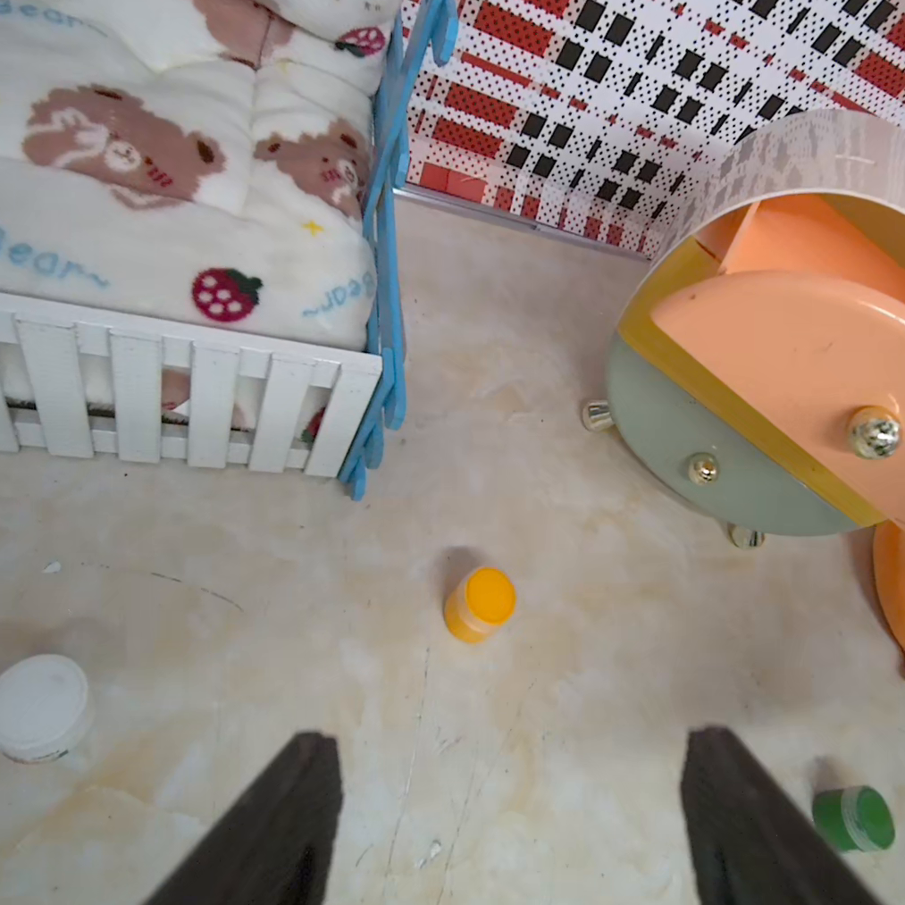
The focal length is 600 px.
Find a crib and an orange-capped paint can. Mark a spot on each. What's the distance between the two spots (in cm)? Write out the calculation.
Crib: at (77, 425), depth ≈ 29.2 cm
Orange-capped paint can: at (482, 600), depth ≈ 33.6 cm
Offset in the image plane ≈ 21.5 cm
Depth offset = 33.6 − 29.2 = 4.4 cm
Total distance = √(offset in the image plane² + depth offset²) = √(21.5² + 4.4²) = 21.9 cm
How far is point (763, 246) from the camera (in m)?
0.328
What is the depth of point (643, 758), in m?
0.369
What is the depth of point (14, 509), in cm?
29.0
